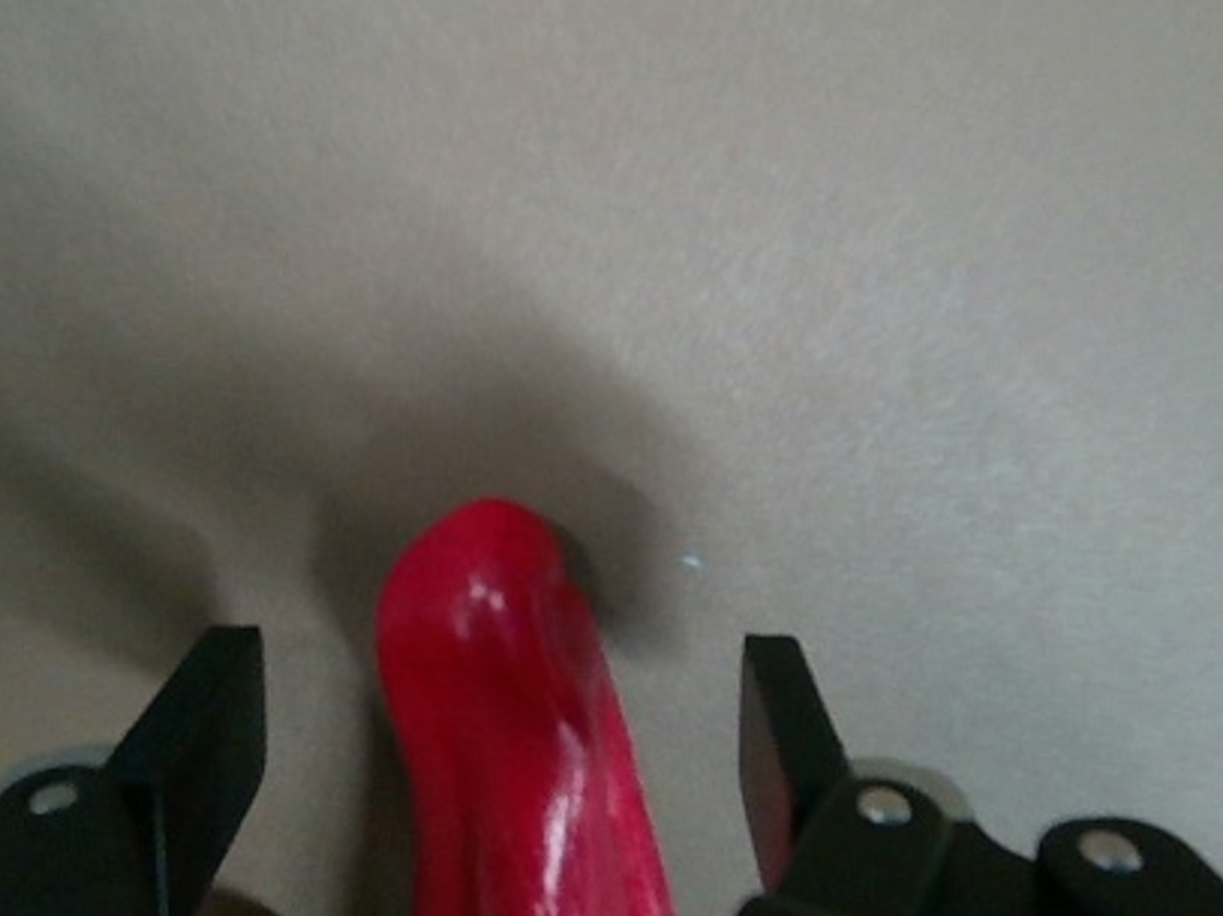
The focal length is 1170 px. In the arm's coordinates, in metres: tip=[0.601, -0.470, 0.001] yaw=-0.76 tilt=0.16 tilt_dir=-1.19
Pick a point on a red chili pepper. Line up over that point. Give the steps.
Red chili pepper: pixel (542, 899)
Where the gripper would land: (501, 729)
Gap right in the image ≈ 0.001 m
Gap up in the image ≈ -0.007 m
Image right, in the arm's axes = (cos(yaw), sin(yaw)) = (cos(-0.76), sin(-0.76)) = (0.725, -0.689)
Image up, in the arm's axes = (-sin(yaw), cos(yaw)) = (0.689, 0.725)
Move = gap right * image right + gap up * image up = 0.001 * (0.725, -0.689) + (-0.007) * (0.689, 0.725) = (-0.004, -0.006) m
New position = tip + move = (0.601, -0.470) + (-0.004, -0.006) = (0.597, -0.476) m
Length of the move = sqrt((-0.004)^2 + (-0.006)^2) = 0.007 m
Lined up already (within 0.02 m)? 0.007 < 0.02, so yes
